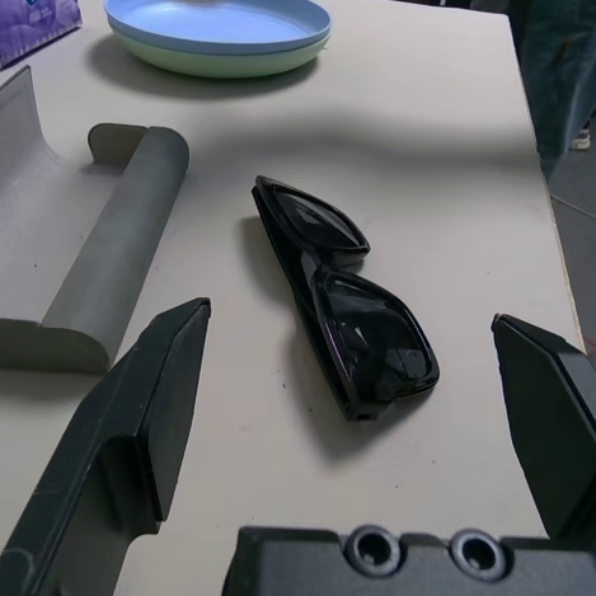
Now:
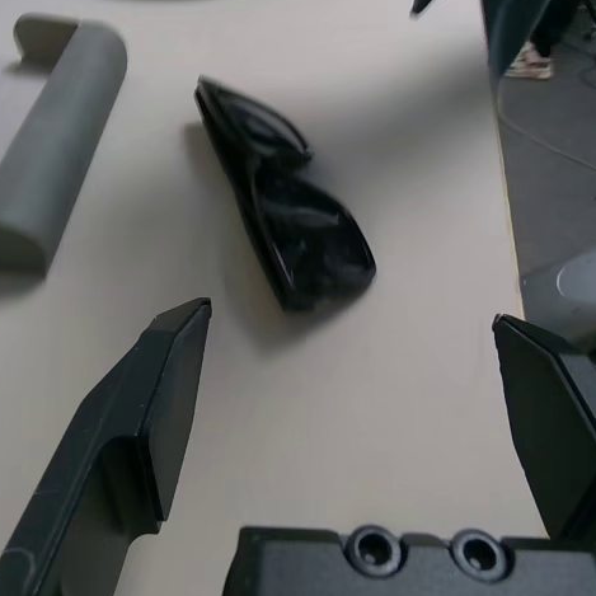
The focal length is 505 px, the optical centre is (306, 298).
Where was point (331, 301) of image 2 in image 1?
[392, 408]
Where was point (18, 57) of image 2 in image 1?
[92, 161]
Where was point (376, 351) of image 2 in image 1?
[443, 464]
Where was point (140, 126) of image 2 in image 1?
[199, 222]
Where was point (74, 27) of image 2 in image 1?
[143, 130]
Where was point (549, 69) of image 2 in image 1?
[588, 139]
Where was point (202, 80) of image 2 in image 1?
[260, 180]
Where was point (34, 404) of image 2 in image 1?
hidden
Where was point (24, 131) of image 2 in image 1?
[94, 235]
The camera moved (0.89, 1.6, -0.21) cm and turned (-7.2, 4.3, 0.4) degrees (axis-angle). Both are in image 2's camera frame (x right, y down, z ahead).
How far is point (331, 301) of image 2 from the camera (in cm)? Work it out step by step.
Match in image 1: (392, 408)
Lens distortion: small
Without the rotation = (392, 408) rotated by (7.2, -4.3, -0.4) degrees = (353, 342)
Disparity in y = 342 - 301 = 41 px
Pixels from centre = 342 - 298 = 44 px
Depth = (focal length × move down - pixels from centre × move ahead) / disparity = (505 × 1.6 - 44 × (-0.21)) / 41 = (808 - (-9.24)) / 41 = 817.24 / 41 = 19.9 cm
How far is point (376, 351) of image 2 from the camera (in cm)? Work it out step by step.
Match in image 1: (443, 464)
Lens distortion: small
Without the rotation = (443, 464) rotated by (7.2, -4.3, -0.4) degrees = (400, 393)
Disparity in y = 393 - 351 = 42 px
Pixels from centre = 393 - 298 = 95 px
Depth = (focal length × move down - pixels from centre × move ahead) / disparity = (505 × 1.6 - 95 × (-0.21)) / 42 = (808 - (-19.95)) / 42 = 827.95 / 42 = 19.7 cm
